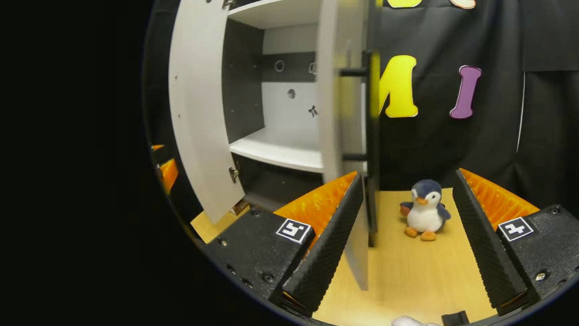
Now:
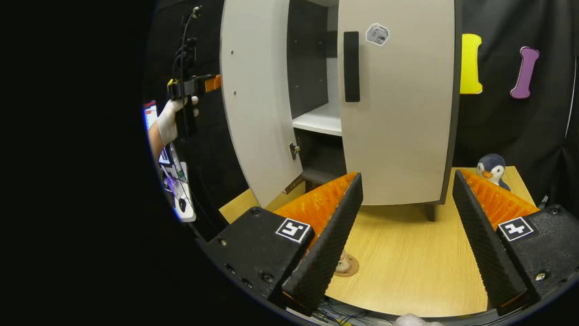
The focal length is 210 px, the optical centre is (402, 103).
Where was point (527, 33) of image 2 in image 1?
[468, 52]
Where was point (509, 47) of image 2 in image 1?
[448, 67]
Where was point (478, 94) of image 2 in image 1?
[413, 117]
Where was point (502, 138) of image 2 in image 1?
[445, 158]
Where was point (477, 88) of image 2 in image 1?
[412, 111]
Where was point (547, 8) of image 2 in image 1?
[493, 24]
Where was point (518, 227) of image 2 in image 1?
on the gripper
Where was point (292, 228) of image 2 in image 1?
on the gripper
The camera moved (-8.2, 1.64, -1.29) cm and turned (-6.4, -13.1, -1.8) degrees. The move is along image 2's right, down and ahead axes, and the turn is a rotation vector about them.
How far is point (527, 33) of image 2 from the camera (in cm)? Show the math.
Same point in image 1: (468, 52)
Lens distortion: too large to triangulate
Depth: about 82.9 cm
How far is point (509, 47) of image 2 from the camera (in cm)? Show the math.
Same point in image 1: (448, 67)
Lens distortion: too large to triangulate
Depth: about 86.7 cm
